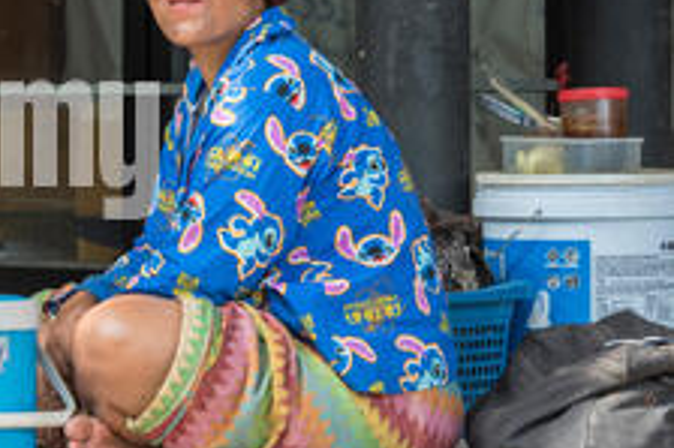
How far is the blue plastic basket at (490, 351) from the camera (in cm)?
742.6
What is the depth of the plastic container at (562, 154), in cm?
777.7
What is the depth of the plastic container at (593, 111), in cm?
784.8
